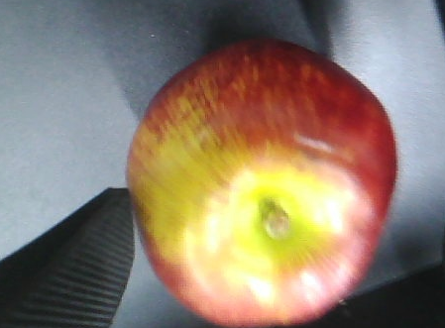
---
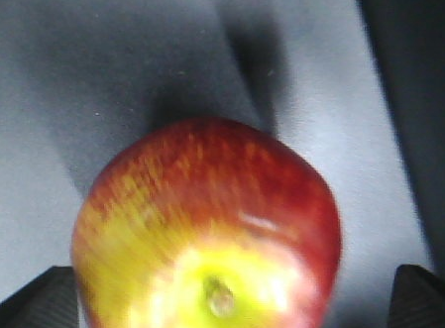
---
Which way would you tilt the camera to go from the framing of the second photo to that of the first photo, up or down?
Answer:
down
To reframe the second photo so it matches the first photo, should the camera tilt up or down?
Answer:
down
